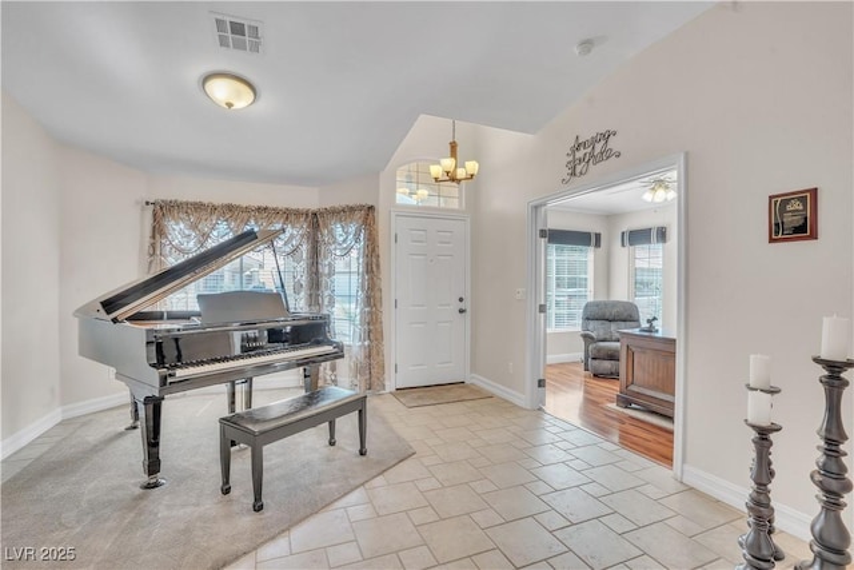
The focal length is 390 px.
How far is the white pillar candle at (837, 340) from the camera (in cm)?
114.5
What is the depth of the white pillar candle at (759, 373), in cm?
120.0
